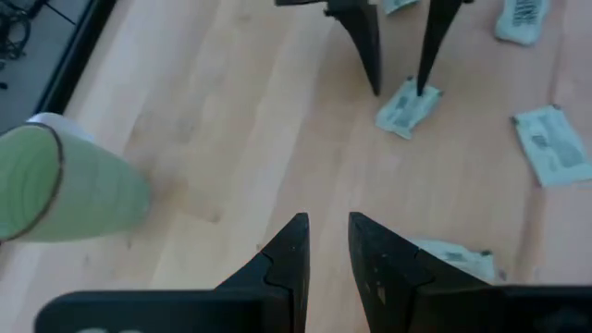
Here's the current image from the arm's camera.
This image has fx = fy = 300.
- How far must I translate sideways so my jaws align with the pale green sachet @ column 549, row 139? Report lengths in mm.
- right: 176 millimeters
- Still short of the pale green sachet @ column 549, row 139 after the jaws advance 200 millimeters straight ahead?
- no
